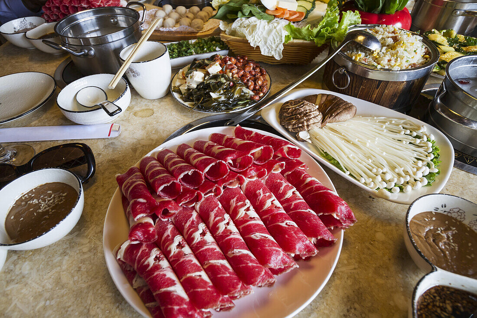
the raw beef platter width (inches) = 10.8
the enoki mushroom - width (inches) = 4.4
more distant of the raw beef platter / the enoki mushroom = enoki mushroom
3D distance between the enoki mushroom @ (x=380, y=152) and the metal ladle @ (x=275, y=97) (inches) = 8.2
